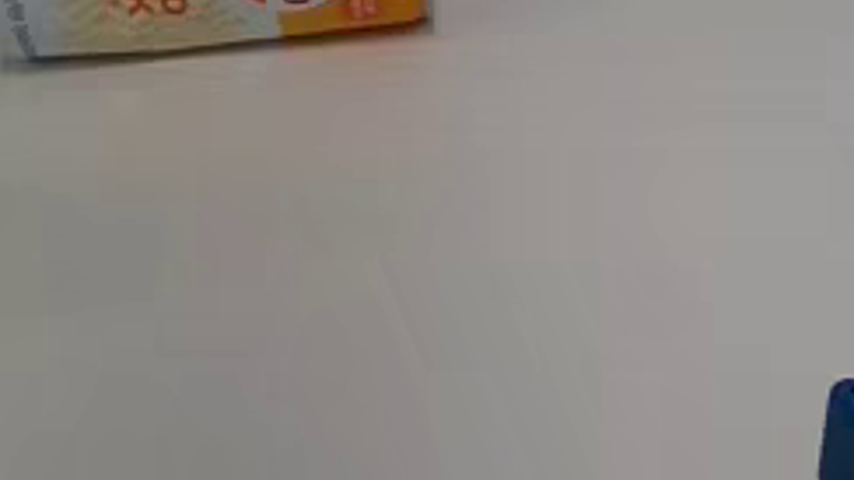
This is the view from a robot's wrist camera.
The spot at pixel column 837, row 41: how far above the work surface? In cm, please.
0.0 centimeters
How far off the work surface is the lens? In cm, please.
19.1 centimeters
